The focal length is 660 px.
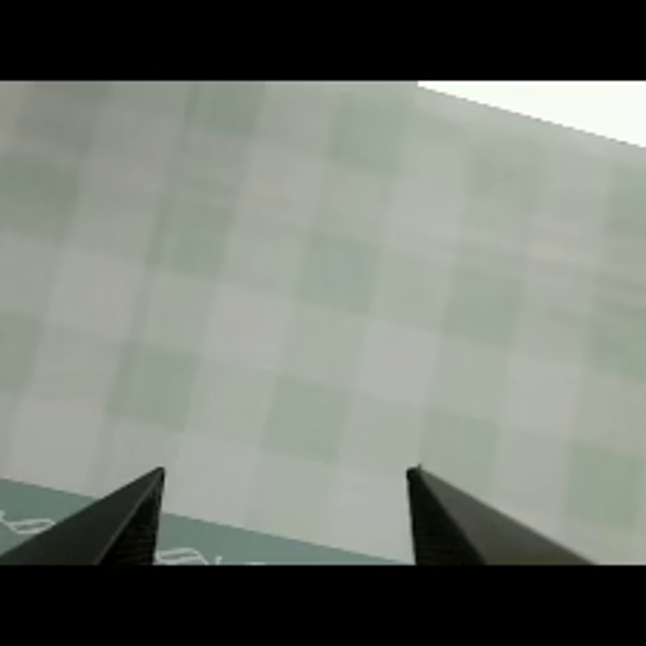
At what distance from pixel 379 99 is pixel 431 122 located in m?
0.03

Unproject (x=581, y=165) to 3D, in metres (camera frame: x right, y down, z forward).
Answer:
(0.170, -0.110, 0.376)

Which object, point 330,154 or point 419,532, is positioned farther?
point 330,154

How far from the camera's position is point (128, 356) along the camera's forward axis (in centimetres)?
33.9

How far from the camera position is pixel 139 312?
1.122ft

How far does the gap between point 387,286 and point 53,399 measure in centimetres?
18.4

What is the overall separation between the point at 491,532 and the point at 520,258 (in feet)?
0.83

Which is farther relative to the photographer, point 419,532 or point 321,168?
point 321,168

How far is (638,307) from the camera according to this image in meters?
0.37

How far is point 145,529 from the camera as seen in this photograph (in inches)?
6.86

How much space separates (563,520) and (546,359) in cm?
8.6

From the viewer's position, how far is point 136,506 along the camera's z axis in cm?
16.5

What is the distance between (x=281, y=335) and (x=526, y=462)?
14.7 centimetres

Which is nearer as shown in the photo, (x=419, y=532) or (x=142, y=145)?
(x=419, y=532)

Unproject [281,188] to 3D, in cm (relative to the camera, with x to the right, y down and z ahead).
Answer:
(0.0, -9.2, 35.8)

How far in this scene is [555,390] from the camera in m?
0.36

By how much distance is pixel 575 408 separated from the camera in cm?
35.8

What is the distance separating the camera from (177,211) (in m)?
0.35

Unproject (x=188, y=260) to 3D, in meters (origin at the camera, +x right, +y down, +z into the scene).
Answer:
(-0.048, -0.052, 0.348)

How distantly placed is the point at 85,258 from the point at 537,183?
9.93 inches

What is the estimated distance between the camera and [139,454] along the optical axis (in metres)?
0.33
